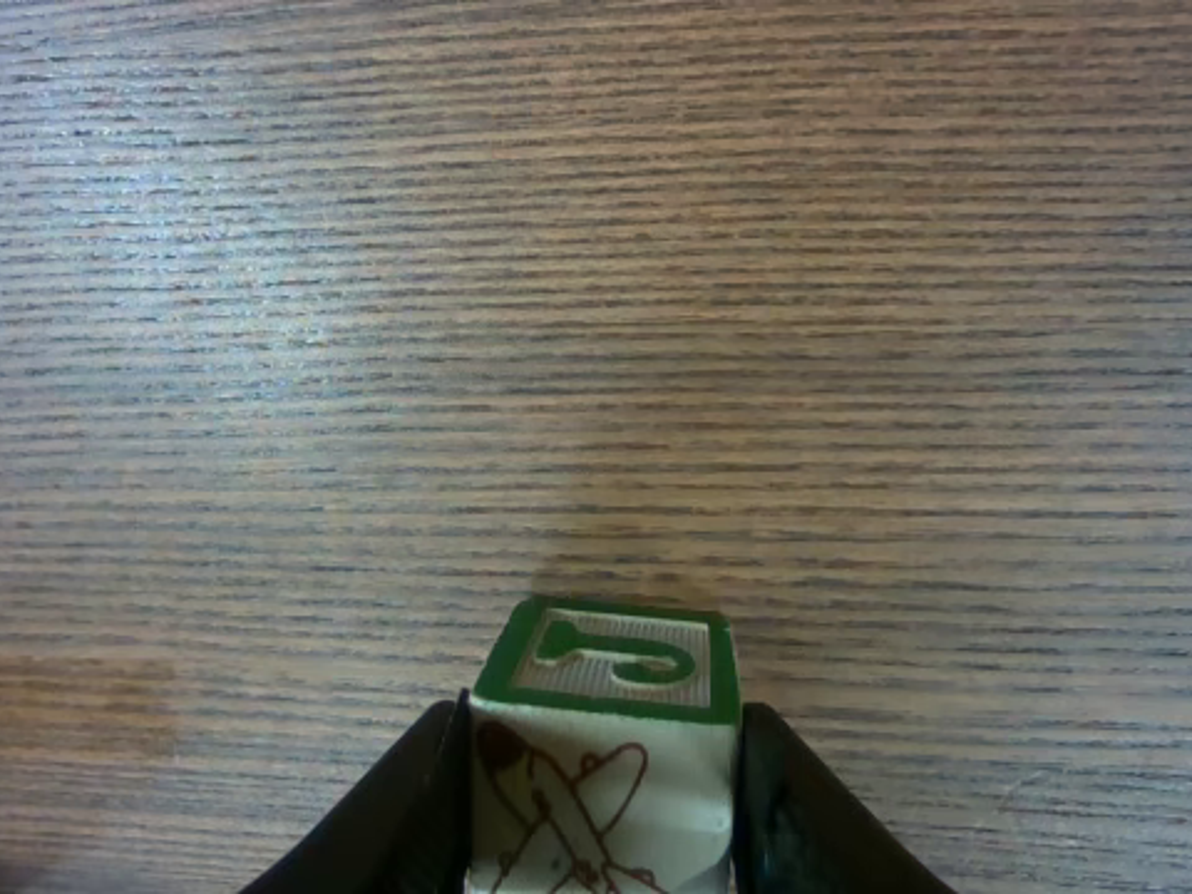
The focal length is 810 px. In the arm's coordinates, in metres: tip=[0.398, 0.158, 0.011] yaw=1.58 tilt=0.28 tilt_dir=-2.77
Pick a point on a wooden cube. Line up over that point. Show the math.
Wooden cube: pixel (609, 743)
Spot straight below the gripper: (601, 740)
Error right in the picture ≈ 0.002 m
Error up in the picture ≈ 0.005 m
Picture right, in the arm's axes = (cos(yaw), sin(yaw)) = (cos(1.58), sin(1.58)) = (-0.009, 1.000)
Picture up, in the arm's axes = (-sin(yaw), cos(yaw)) = (-1.000, -0.009)
Move = error right · picture right + error up · picture up = 0.002 · (-0.009, 1.000) + 0.005 · (-1.000, -0.009) = (-0.005, 0.002) m
Target = tip + move = (0.398, 0.158) + (-0.005, 0.002) = (0.393, 0.160) m
Distance to move = √((-0.005)² + 0.002²) = 0.005 m
Already lined up (within 0.02 m)? 0.005 < 0.02, so yes
